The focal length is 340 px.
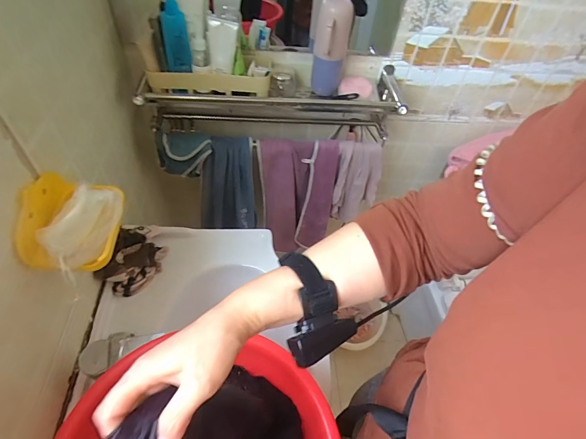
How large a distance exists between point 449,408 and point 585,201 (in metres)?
0.176

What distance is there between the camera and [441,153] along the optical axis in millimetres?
997

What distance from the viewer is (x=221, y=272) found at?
708 mm

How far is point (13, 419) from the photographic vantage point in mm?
400

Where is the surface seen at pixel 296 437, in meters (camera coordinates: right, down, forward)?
(0.005, 0.304, 0.475)

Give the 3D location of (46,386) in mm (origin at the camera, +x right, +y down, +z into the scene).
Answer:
(-332, 225, 459)

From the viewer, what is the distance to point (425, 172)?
1046 mm

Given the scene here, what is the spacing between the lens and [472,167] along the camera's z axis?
29.2 cm

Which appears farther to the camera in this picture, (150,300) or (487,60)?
(487,60)

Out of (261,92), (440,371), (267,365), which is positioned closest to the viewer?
(440,371)

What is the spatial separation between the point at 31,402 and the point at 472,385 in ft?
1.667

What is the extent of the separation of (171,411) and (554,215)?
0.300 meters

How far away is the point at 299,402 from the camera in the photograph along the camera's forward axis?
492 mm

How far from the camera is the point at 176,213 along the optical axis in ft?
3.468

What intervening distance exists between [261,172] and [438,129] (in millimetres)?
501

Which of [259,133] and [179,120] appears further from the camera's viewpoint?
[259,133]

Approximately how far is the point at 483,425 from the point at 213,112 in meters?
0.745

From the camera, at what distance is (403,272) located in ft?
1.116

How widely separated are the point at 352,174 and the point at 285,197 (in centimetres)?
18.4

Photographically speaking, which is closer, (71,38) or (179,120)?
(71,38)

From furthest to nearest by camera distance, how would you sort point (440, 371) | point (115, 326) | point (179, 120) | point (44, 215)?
point (179, 120) > point (115, 326) > point (44, 215) > point (440, 371)

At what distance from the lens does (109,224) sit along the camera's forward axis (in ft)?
1.557

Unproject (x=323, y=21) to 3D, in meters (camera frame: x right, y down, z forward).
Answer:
(0.060, -0.390, 0.671)
